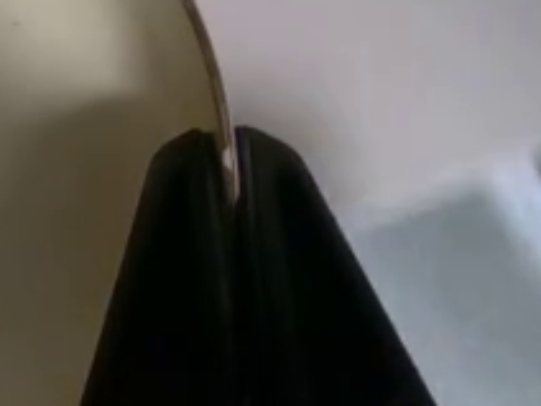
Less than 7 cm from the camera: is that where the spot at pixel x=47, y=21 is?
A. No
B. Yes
A.
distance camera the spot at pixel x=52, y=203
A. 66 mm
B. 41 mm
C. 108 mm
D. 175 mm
D.
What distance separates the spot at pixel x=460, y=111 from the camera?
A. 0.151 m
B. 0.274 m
A.
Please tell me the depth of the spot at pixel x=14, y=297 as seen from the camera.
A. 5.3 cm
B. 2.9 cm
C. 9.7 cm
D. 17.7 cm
D.
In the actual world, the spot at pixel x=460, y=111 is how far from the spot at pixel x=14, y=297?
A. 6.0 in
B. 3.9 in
B.
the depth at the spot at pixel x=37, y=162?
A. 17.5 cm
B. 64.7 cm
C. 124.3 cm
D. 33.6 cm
A.
